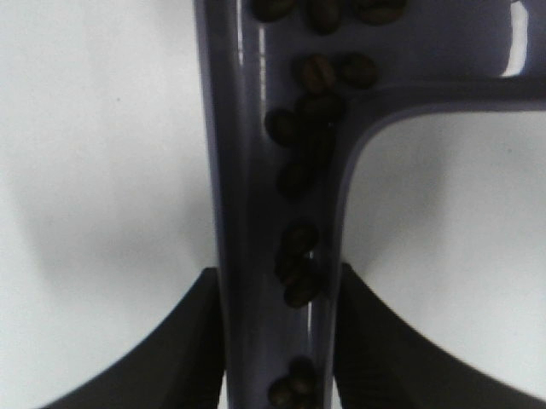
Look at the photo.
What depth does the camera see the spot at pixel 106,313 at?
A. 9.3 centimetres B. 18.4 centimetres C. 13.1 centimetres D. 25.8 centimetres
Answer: C. 13.1 centimetres
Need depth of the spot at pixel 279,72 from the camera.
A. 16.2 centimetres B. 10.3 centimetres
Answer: B. 10.3 centimetres
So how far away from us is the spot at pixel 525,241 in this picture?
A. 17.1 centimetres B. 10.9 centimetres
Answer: B. 10.9 centimetres
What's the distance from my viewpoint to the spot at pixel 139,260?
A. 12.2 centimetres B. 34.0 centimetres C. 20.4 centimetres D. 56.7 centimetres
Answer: A. 12.2 centimetres
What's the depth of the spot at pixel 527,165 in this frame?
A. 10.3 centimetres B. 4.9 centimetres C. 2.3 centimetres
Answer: A. 10.3 centimetres
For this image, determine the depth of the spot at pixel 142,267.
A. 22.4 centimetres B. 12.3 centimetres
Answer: B. 12.3 centimetres
